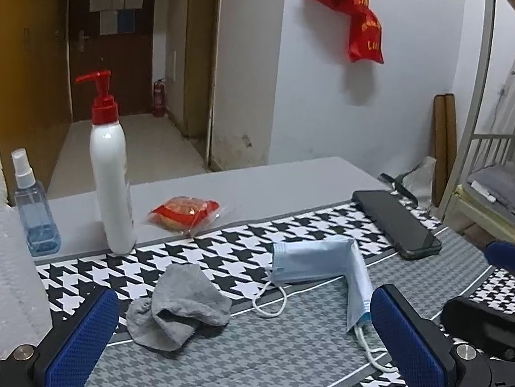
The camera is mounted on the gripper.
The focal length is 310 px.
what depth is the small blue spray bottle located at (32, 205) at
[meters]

0.282 m

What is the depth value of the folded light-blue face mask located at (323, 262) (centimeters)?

30.2 cm

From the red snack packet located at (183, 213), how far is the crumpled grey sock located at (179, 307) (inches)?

6.3 in

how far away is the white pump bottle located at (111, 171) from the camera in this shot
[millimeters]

277 mm

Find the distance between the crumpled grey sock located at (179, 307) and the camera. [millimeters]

228 mm

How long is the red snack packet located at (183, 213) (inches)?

3.0 in

